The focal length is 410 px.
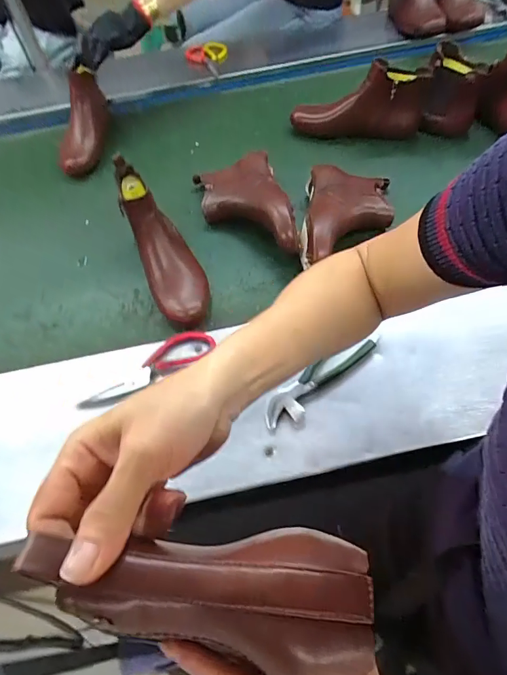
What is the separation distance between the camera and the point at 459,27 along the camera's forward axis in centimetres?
100.9

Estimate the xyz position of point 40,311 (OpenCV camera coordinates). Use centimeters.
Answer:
(-37.0, -4.6, 70.6)

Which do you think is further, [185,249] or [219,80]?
[219,80]

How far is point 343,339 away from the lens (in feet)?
1.098

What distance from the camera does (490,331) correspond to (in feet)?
1.791

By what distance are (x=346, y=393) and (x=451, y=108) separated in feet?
2.219

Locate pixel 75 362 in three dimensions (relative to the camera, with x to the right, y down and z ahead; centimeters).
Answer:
(-25.6, 3.6, 58.3)

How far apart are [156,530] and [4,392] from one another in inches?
18.52

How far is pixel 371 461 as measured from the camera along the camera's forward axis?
47.9 centimetres

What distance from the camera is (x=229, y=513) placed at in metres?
0.472

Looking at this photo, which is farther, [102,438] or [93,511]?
[102,438]

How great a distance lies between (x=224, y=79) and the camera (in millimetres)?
1015

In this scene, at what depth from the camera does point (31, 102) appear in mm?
1149

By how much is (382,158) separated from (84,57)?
672mm

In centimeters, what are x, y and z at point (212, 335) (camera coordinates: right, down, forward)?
(-5.9, -0.3, 58.8)

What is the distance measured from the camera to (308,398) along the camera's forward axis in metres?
0.522

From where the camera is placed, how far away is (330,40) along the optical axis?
100.9 cm

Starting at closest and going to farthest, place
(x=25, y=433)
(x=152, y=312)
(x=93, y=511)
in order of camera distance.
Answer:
1. (x=93, y=511)
2. (x=25, y=433)
3. (x=152, y=312)

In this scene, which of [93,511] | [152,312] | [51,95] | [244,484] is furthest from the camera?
[51,95]

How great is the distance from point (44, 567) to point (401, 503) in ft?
1.278

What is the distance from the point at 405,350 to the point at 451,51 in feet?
2.147

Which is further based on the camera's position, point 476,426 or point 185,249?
point 185,249

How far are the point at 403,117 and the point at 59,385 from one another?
0.821 m
